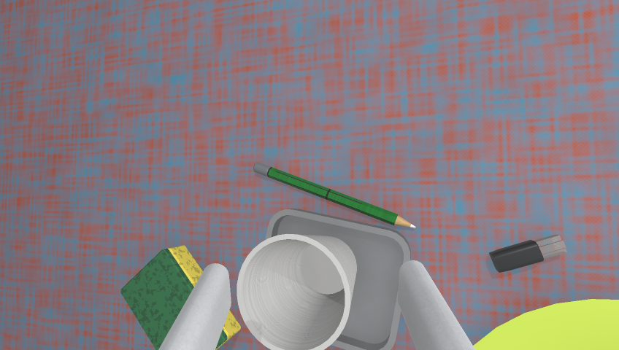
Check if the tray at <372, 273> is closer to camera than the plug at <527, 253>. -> No.
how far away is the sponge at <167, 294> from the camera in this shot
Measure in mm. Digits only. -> 294
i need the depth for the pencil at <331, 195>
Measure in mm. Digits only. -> 280
